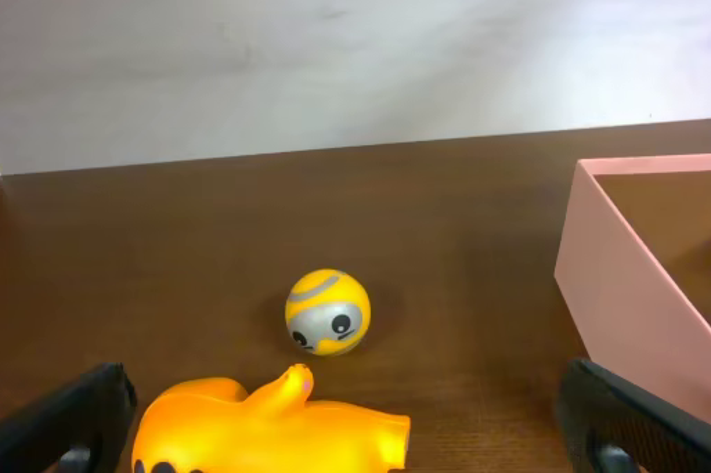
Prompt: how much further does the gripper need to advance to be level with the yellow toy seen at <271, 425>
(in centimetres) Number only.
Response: 8.3

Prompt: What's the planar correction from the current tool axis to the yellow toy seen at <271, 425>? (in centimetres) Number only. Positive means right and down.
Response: (-3.7, 11.2)

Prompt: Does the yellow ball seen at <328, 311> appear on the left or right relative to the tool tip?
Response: left

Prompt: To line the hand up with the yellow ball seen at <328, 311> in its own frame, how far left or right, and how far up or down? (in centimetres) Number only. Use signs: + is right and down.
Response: (-1.2, 10.8)

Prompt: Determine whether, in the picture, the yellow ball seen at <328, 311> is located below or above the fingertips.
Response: above

